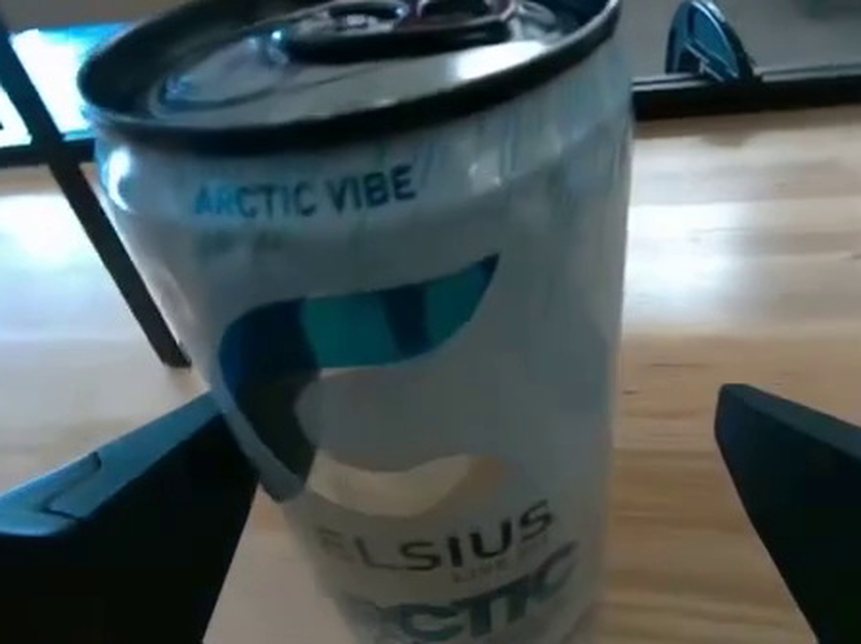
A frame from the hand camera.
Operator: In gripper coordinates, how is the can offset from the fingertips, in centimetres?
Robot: left by 1.8 centimeters; up by 5.1 centimeters; back by 3.8 centimeters
